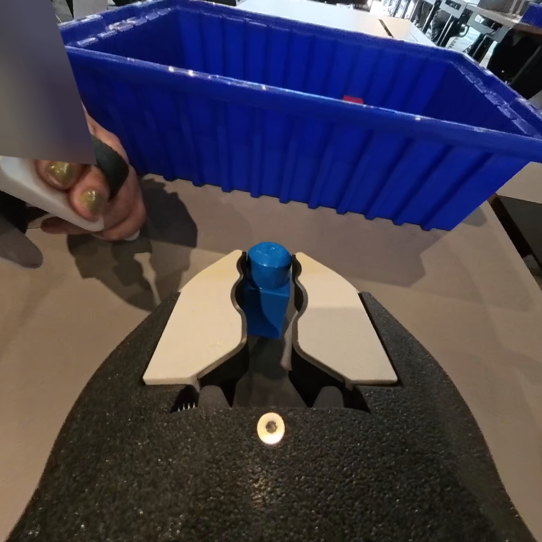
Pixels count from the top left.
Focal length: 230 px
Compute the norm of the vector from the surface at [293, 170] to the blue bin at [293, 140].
roughly 0.029m

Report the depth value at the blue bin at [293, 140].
0.193m or so.

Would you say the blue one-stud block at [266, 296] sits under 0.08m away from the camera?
No.

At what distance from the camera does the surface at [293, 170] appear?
It's 0.218m away.

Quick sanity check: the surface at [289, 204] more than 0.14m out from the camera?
Yes.

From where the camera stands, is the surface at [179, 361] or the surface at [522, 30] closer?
That's the surface at [179, 361].

